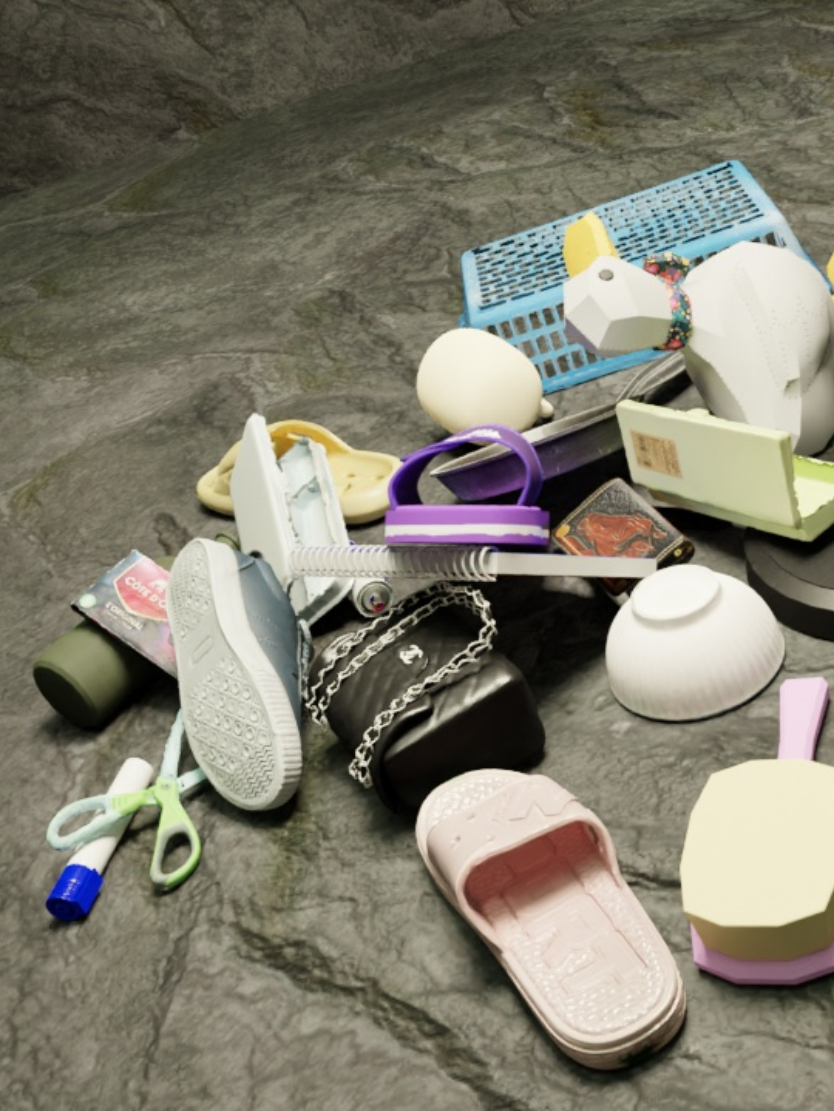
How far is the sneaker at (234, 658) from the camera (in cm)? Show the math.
Edges: (222, 543), (256, 811)
Real size across the line of sight ≈ 19.5 cm
Size in the image = √((256 − 222)² + (811 − 543)²) = 270 px
Focal length ≈ 1420 px
Distance = focal length × real size / size in the image = 1420 × 19.5 / 270 = 102.6 cm
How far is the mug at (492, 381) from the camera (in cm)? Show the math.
Edges: (415, 380), (541, 380)
Real size across the line of sight ≈ 11.6 cm
Size in the image = 541 − 415 = 126 px
Distance = focal length × real size / size in the image = 1420 × 11.6 / 126 = 130.7 cm
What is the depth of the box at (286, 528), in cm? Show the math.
Edges: (258, 414), (314, 624)
Real size across the line of sight ≈ 18.3 cm
Size in the image = √((314 − 258)² + (624 − 414)²) = 217 px
Distance = focal length × real size / size in the image = 1420 × 18.3 / 217 = 119.8 cm
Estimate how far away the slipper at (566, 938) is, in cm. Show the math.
Edges: (460, 775), (663, 1046)
Real size across the line of sight ≈ 18.7 cm
Size in the image = √((663 − 460)² + (1046 − 775)²) = 339 px
Distance = focal length × real size / size in the image = 1420 × 18.7 / 339 = 78.3 cm
